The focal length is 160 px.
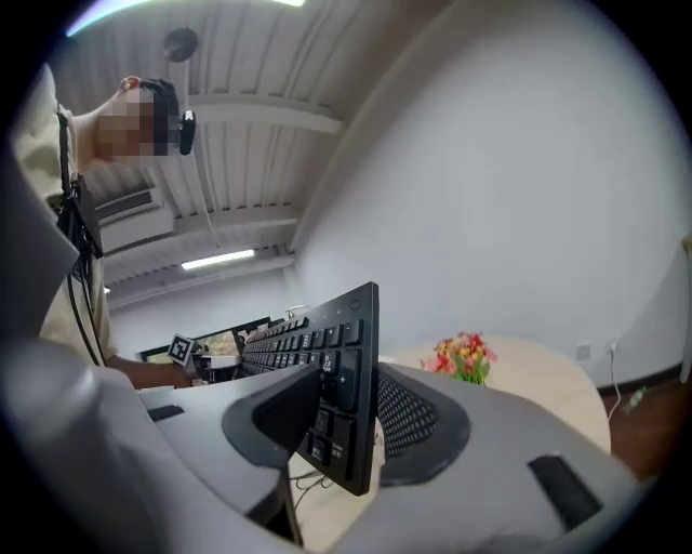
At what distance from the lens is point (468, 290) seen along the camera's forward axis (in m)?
0.96

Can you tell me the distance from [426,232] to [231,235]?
10.560 feet

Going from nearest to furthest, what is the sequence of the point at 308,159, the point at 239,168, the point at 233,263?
the point at 239,168, the point at 308,159, the point at 233,263

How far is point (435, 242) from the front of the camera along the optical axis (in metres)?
1.08

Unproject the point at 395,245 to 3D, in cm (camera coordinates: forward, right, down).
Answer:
(137.0, 40.4, -28.2)

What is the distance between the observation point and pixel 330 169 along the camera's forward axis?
5.616 feet

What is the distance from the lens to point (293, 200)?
2.57 meters

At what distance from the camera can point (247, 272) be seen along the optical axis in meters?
3.06

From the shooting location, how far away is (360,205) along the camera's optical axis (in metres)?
1.56

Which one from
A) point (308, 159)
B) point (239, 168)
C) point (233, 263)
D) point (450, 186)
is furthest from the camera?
point (233, 263)

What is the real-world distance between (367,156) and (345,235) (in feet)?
2.90

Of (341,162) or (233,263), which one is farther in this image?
(233,263)

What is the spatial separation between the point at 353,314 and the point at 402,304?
4.818 feet

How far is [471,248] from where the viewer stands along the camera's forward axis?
880mm

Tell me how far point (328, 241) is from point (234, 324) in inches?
105.07

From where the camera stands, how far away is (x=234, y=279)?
3.14 meters

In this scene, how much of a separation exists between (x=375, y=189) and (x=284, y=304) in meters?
3.16

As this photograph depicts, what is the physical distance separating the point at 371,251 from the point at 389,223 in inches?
14.31

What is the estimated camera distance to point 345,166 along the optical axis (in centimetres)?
157.2

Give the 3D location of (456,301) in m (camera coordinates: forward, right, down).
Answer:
(1.042, 0.778, 0.171)

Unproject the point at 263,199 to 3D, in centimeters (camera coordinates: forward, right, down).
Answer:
(223.0, -133.0, -121.6)

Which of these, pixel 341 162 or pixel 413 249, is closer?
pixel 413 249

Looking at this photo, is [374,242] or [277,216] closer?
[374,242]
